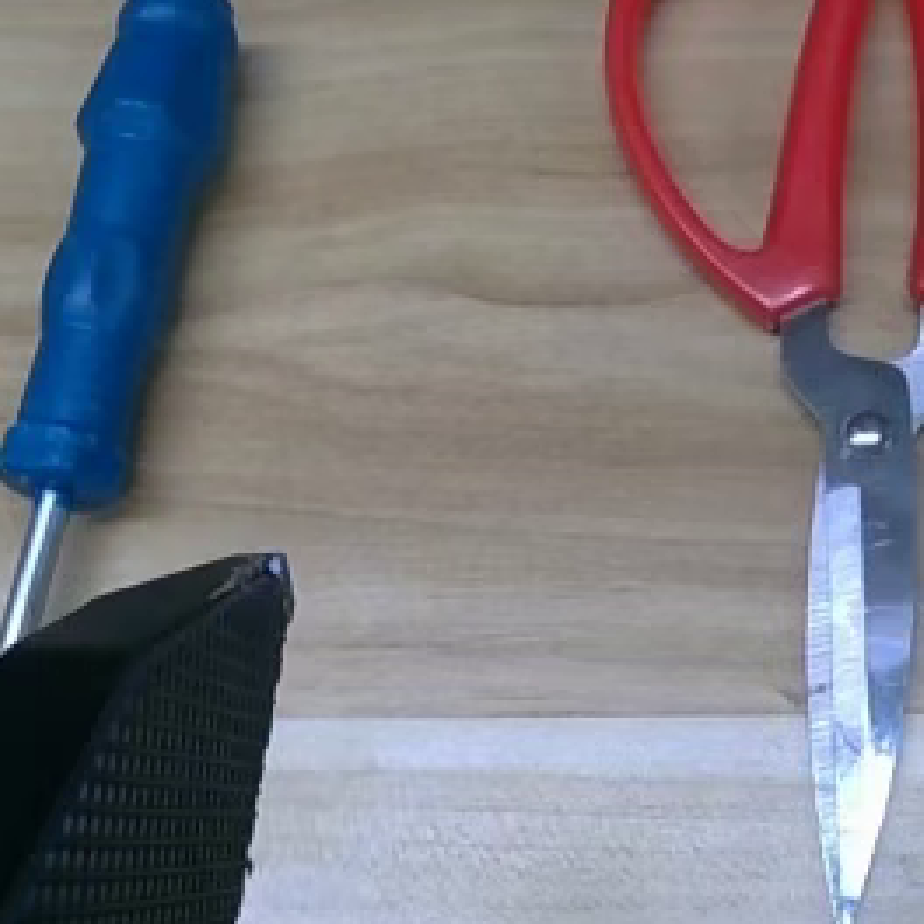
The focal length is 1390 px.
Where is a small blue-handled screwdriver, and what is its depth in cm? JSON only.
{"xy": [131, 236], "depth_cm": 20.4}
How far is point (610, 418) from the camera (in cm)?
20.6
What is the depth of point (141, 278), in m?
0.203
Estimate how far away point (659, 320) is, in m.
0.211
